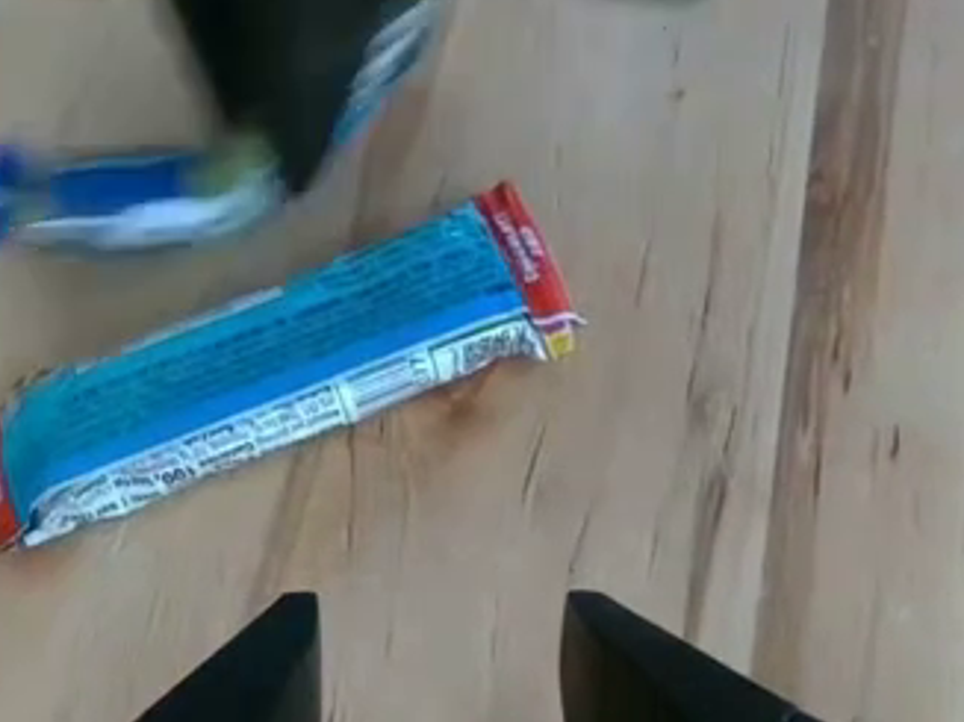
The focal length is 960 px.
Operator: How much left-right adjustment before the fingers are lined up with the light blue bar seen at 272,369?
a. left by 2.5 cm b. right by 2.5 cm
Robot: a
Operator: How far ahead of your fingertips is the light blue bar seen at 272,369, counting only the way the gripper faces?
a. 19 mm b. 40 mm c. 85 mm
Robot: c
